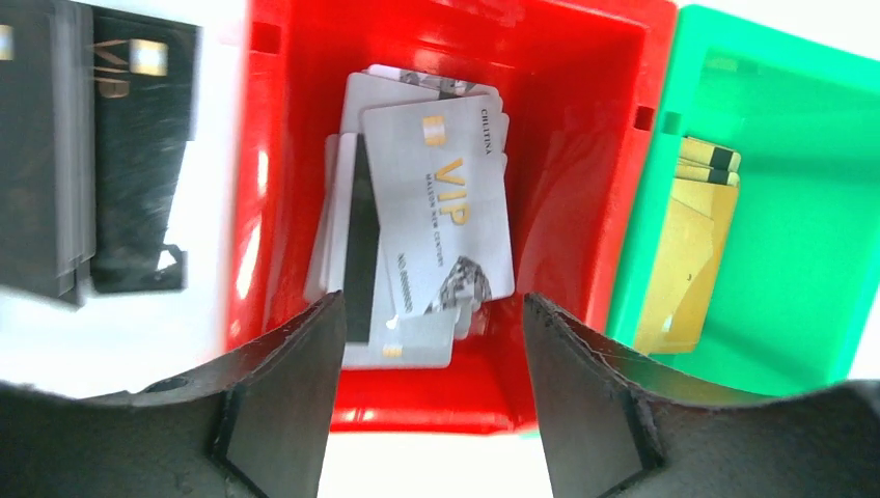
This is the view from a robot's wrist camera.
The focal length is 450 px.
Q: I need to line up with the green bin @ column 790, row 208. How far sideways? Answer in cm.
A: right 16.6 cm
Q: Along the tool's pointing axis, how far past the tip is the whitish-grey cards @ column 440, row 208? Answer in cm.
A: approx. 4.8 cm
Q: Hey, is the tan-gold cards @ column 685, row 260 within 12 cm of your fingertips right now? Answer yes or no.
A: no
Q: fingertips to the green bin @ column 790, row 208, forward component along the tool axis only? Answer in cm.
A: approx. 6.5 cm
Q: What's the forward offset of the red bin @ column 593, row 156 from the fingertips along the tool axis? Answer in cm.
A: approx. 4.1 cm
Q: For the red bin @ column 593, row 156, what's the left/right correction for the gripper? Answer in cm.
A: right 5.5 cm
